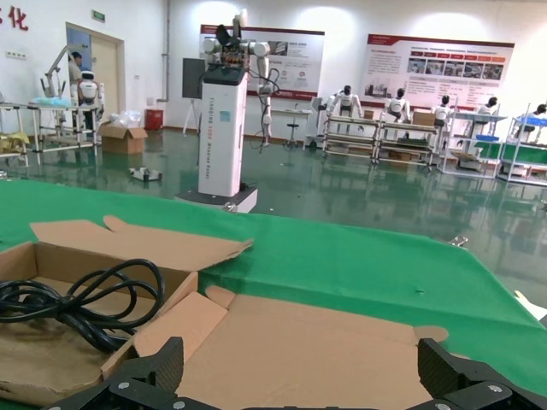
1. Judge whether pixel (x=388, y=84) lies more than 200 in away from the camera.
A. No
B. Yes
B
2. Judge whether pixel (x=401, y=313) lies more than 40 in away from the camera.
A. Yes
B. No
B
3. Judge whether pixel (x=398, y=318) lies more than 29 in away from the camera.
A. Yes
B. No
B
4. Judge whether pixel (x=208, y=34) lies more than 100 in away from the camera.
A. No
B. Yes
B
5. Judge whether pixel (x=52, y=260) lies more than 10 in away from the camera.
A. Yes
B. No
A
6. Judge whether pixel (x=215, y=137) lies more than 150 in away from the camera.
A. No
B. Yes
A
